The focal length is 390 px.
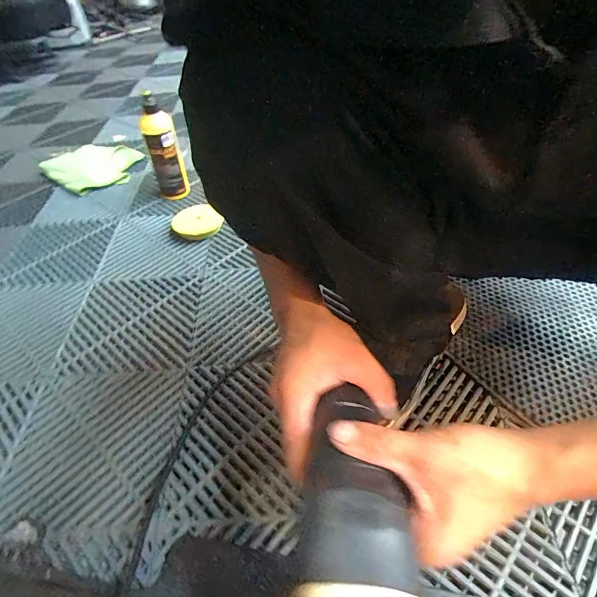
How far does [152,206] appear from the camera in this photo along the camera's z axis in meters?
0.853

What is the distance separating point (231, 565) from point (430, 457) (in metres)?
0.263

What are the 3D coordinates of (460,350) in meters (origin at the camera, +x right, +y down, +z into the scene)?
(0.222, 0.071, 0.535)

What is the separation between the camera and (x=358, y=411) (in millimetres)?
308

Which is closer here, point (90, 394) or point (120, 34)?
point (90, 394)

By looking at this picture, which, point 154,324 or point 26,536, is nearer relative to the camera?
point 26,536

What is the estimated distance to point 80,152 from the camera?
39.55 inches

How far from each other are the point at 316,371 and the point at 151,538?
26.1 centimetres

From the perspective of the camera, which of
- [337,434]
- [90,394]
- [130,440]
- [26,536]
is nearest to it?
[337,434]

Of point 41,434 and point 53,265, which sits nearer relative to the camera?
point 41,434

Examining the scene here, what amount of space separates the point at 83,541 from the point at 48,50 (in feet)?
6.403

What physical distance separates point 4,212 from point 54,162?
177mm

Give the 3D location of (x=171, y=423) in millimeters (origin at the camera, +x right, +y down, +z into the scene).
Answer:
(-161, 158, 494)

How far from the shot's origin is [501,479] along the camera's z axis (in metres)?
0.223

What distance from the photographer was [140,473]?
1.487 ft

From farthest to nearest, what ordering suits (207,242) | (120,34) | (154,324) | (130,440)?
(120,34)
(207,242)
(154,324)
(130,440)

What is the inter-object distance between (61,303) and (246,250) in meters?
0.324

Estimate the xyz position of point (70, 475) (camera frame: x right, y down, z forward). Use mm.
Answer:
(-267, 207, 458)

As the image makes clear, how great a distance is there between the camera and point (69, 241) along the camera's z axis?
29.96 inches

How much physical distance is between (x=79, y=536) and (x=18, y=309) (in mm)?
404

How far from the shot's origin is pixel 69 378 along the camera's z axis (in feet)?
1.798

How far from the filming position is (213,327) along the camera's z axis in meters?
0.597

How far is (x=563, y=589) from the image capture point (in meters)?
0.356
